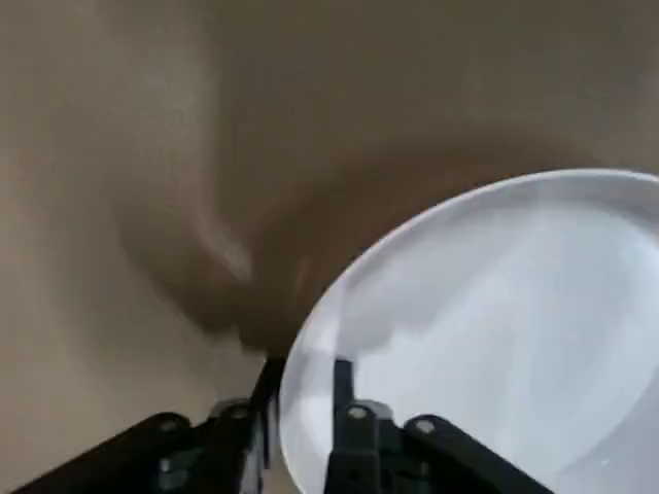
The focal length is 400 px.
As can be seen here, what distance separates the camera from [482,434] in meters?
0.160

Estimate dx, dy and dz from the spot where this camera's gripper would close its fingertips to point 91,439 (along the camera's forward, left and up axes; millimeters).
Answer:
(8, 91, -27)

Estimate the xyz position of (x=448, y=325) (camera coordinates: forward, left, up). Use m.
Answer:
(0.139, -0.041, -0.025)

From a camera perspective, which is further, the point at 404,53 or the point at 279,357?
the point at 279,357

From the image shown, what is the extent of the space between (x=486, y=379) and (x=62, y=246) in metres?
0.155

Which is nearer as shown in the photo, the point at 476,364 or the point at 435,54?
the point at 435,54

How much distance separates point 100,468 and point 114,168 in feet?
0.264

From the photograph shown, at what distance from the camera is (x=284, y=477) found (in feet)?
0.595

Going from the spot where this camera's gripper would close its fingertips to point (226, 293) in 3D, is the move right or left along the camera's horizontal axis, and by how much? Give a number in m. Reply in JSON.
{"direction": "left", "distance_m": 0.028}

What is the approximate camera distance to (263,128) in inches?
4.59

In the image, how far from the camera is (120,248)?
129mm

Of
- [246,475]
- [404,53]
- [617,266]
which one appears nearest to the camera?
[246,475]

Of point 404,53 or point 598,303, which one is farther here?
point 598,303

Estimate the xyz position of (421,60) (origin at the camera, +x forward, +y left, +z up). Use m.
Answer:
(0.112, -0.025, 0.054)

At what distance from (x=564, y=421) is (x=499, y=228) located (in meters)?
0.093

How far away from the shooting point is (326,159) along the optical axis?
0.122m

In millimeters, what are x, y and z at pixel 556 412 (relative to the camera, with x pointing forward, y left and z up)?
(158, -90, -64)

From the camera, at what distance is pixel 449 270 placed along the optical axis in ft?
0.425

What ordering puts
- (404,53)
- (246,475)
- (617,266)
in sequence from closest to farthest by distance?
(246,475), (404,53), (617,266)

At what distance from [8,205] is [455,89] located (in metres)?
0.138

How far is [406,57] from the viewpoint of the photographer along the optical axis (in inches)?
4.37

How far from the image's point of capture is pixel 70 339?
0.468 ft

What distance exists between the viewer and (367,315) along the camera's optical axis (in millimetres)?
134

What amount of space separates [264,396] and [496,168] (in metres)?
0.102

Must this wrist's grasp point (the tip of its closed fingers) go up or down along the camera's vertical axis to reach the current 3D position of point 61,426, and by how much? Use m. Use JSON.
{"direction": "down", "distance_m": 0.020}

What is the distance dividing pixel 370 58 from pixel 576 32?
59 mm

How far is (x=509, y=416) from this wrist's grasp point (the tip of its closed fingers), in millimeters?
80
